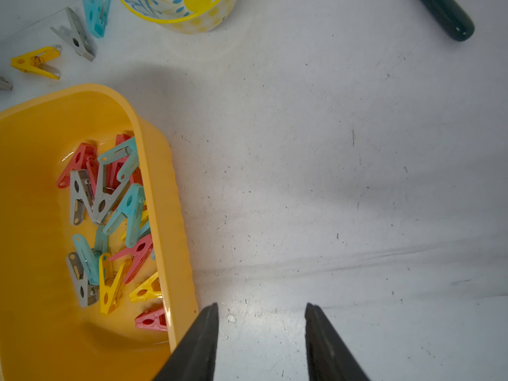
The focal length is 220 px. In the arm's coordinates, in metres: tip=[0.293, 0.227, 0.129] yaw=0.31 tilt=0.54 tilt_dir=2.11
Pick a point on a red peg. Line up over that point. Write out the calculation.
Red peg: pixel (152, 320)
Where the gripper would land: (281, 258)
Error right in the picture ≈ -0.126 m
Error up in the picture ≈ -0.060 m
Picture right, in the arm's axes = (cos(yaw), sin(yaw)) = (cos(0.31), sin(0.31)) = (0.952, 0.305)
Picture up, in the arm's axes = (-sin(yaw), cos(yaw)) = (-0.305, 0.952)
Move = error right × picture right + error up × picture up = -0.126 × (0.952, 0.305) + (-0.060) × (-0.305, 0.952) = (-0.102, -0.096) m
Goal = tip + move = (0.293, 0.227) + (-0.102, -0.096) = (0.191, 0.131) m
Length of the move = √((-0.102)² + (-0.096)²) = 0.140 m
Lined up to begin with (within 0.02 m)? 0.140 ≥ 0.02, so no
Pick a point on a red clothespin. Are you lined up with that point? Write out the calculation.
Red clothespin: pixel (85, 152)
Where the gripper would land: (281, 258)
Error right in the picture ≈ -0.205 m
Error up in the picture ≈ 0.096 m
Picture right, in the arm's axes = (cos(yaw), sin(yaw)) = (cos(0.31), sin(0.31)) = (0.952, 0.305)
Picture up, in the arm's axes = (-sin(yaw), cos(yaw)) = (-0.305, 0.952)
Move = error right × picture right + error up × picture up = -0.205 × (0.952, 0.305) + 0.096 × (-0.305, 0.952) = (-0.224, 0.029) m
Goal = tip + move = (0.293, 0.227) + (-0.224, 0.029) = (0.069, 0.256) m
Length of the move = √((-0.224)² + 0.029²) = 0.226 m
Lined up (within 0.02 m)? 0.226 ≥ 0.02, so no
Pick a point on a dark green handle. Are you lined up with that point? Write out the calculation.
Dark green handle: pixel (454, 19)
Where the gripper would land: (281, 258)
Error right in the picture ≈ 0.144 m
Error up in the picture ≈ 0.192 m
Picture right, in the arm's axes = (cos(yaw), sin(yaw)) = (cos(0.31), sin(0.31)) = (0.952, 0.305)
Picture up, in the arm's axes = (-sin(yaw), cos(yaw)) = (-0.305, 0.952)
Move = error right × picture right + error up × picture up = 0.144 × (0.952, 0.305) + 0.192 × (-0.305, 0.952) = (0.079, 0.227) m
Goal = tip + move = (0.293, 0.227) + (0.079, 0.227) = (0.372, 0.454) m
Length of the move = √(0.079² + 0.227²) = 0.240 m
Lined up (within 0.02 m)? 0.240 ≥ 0.02, so no
